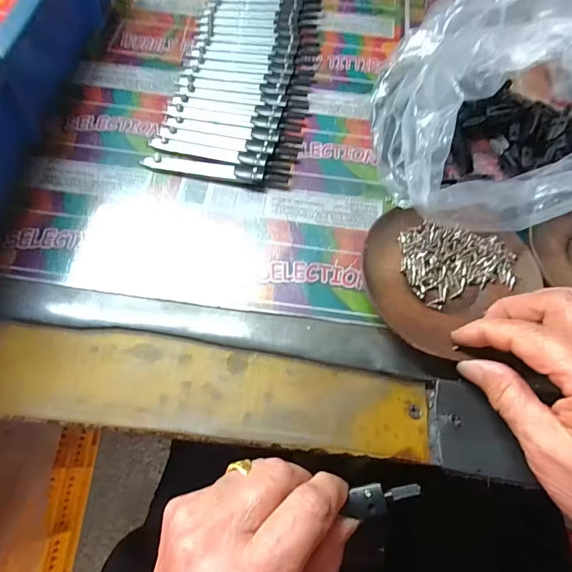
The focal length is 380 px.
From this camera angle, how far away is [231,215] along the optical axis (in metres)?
0.282

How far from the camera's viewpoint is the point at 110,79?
33.5 centimetres

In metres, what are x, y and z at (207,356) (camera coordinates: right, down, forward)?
(-0.048, 0.043, 0.234)

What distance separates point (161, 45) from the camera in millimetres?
359

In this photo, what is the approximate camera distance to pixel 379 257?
25.4 cm

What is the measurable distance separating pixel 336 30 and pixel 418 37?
0.359 ft

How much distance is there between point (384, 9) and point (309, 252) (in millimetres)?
301

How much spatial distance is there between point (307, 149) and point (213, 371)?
190 millimetres

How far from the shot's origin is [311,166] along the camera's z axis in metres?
0.304

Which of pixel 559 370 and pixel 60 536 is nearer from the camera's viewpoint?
pixel 559 370

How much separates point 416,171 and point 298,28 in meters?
0.214

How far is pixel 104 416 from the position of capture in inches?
8.60

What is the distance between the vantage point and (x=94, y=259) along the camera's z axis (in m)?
0.260

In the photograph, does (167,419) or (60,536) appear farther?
(60,536)

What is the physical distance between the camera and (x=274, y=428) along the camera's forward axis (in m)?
0.219

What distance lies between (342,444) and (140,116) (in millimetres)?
298

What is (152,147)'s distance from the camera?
0.992ft

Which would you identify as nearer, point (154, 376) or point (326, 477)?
point (326, 477)

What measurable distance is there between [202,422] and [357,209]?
184 millimetres

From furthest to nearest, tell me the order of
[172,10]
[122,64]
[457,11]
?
[172,10], [122,64], [457,11]

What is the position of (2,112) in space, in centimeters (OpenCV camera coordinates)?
(-18.4, -11.3, 24.8)

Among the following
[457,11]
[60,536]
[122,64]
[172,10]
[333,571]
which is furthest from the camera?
[60,536]

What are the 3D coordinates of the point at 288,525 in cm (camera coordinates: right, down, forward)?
(0.1, 9.5, 15.0)
